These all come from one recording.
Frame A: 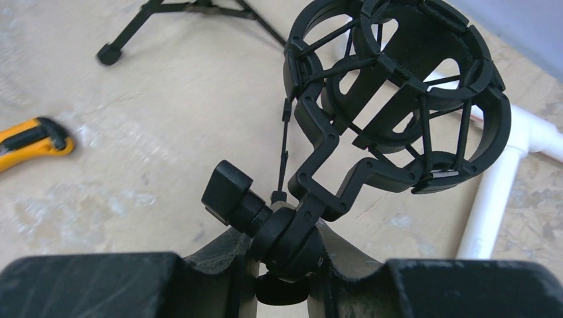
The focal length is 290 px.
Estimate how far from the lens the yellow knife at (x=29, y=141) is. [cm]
The yellow knife at (x=29, y=141) appears at a camera distance of 23.9 cm.

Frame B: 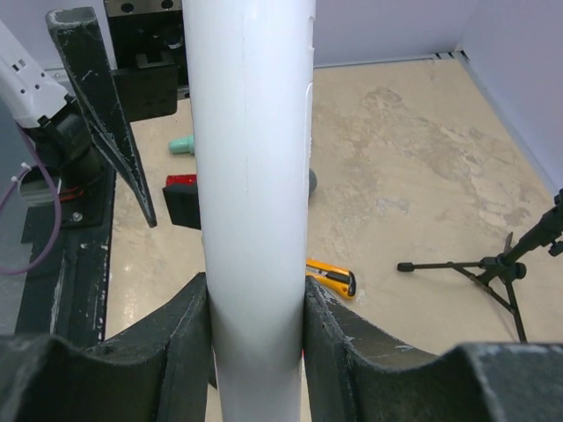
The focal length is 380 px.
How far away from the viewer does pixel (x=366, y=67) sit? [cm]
The z-distance from the camera to pixel (x=366, y=67) is 81.1 cm.

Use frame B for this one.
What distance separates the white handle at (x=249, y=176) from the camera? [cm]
The image puts the white handle at (x=249, y=176) at a depth of 9.6 cm.

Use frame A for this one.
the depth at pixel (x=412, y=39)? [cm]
Pixel (x=412, y=39) sits 13.9 cm from the camera.

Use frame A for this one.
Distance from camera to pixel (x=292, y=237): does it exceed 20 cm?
No.

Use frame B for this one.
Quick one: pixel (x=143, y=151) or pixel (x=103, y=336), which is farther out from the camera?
When pixel (x=103, y=336) and pixel (x=143, y=151) are compared by camera distance, the farther is pixel (x=143, y=151).

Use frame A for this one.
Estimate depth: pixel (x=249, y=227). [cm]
Pixel (x=249, y=227) lies at roughly 10.3 cm from the camera.

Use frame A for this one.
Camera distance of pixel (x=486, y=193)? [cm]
The distance from the camera to pixel (x=486, y=193) is 27.6 cm.

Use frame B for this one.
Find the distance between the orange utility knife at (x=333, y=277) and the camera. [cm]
Along the camera's viewing axis, the orange utility knife at (x=333, y=277) is 52.2 cm out.

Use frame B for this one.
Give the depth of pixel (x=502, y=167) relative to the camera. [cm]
The distance between the camera and pixel (x=502, y=167) comes out to 66.9 cm.

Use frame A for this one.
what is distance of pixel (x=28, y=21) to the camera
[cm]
The image puts pixel (x=28, y=21) at a depth of 27.3 cm.

